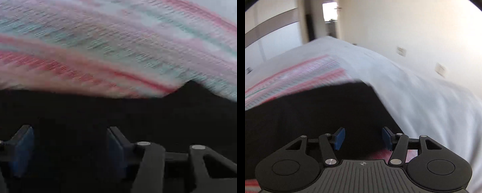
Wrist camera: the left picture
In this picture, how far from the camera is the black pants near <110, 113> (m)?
0.23 metres

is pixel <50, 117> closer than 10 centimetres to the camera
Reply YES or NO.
NO

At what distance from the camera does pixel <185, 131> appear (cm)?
25 centimetres

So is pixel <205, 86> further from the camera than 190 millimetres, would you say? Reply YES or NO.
YES

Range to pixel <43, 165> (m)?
0.17 metres

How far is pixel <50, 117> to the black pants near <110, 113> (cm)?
6 centimetres

